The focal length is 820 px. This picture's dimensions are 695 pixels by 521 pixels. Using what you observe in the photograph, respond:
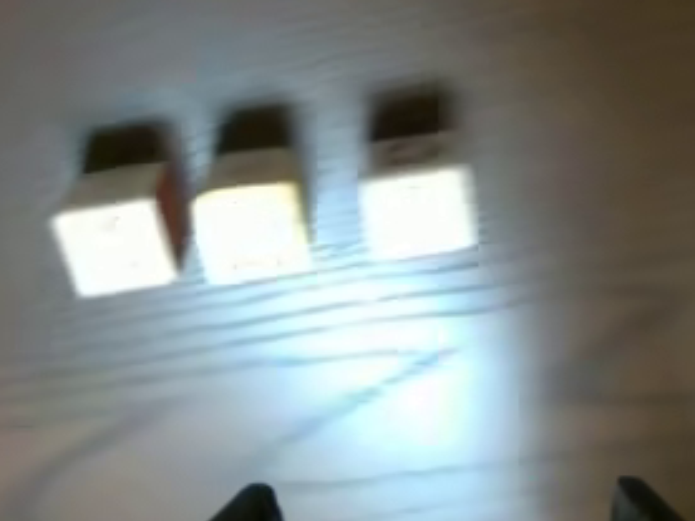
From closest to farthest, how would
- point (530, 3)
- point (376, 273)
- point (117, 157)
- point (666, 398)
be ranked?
1. point (530, 3)
2. point (117, 157)
3. point (376, 273)
4. point (666, 398)

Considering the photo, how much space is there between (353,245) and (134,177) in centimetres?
7.7

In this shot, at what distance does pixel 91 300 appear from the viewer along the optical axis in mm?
302

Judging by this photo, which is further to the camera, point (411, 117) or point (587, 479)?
point (587, 479)

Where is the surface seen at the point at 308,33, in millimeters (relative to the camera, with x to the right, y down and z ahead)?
(-12, -71, 258)

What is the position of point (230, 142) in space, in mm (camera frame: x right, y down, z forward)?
(-38, -39, 274)

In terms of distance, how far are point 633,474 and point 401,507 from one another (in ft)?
0.334

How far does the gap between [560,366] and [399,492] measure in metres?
0.089

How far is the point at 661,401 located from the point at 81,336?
229 mm

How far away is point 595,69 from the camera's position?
26.3 cm

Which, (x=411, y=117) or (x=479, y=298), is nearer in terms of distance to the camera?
(x=411, y=117)

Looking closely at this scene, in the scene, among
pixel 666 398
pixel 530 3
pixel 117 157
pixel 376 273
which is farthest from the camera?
pixel 666 398

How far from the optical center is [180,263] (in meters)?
0.271

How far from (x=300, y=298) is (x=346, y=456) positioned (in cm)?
7.7

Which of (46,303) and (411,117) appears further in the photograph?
(46,303)

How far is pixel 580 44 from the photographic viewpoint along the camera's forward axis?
259mm

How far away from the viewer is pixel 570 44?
0.851 ft

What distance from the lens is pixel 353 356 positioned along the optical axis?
314 mm

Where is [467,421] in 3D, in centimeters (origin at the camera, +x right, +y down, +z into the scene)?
(4.9, 6.6, 33.1)

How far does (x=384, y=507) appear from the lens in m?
0.351

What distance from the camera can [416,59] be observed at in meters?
0.262

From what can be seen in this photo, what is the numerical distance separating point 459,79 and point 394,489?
6.98 inches

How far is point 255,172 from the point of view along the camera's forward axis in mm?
262
